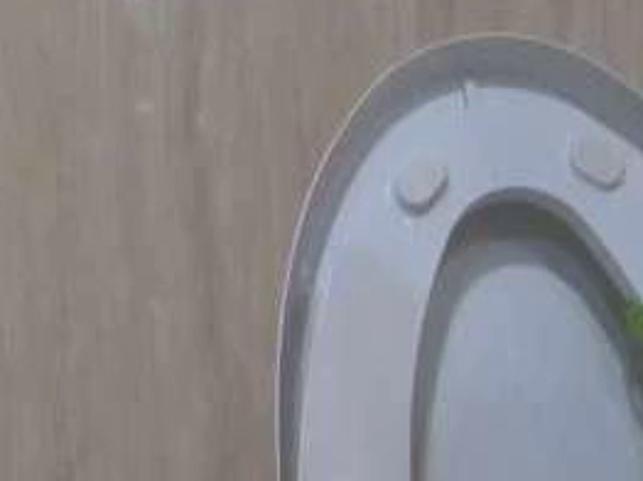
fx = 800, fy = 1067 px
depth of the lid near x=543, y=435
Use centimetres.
62.6

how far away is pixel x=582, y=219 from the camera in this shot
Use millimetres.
617

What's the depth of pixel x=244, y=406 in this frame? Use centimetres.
83.5

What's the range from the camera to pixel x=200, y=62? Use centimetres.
88.6

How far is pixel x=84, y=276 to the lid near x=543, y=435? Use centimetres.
47.5

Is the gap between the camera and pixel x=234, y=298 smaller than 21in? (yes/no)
No.

